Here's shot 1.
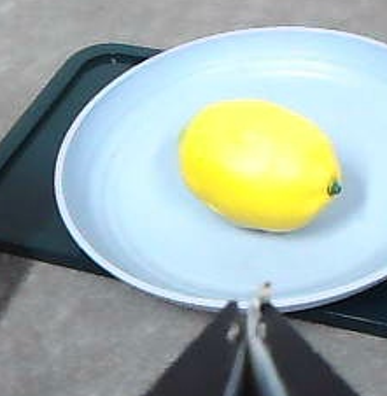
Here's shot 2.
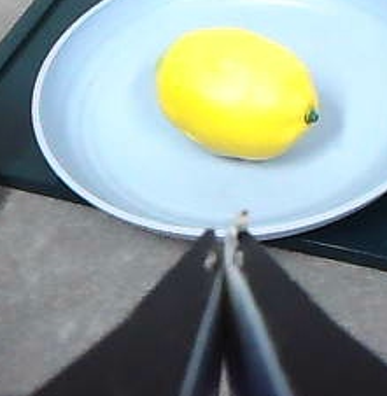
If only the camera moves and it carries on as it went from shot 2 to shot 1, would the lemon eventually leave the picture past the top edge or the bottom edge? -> the bottom edge
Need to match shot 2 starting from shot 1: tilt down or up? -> down
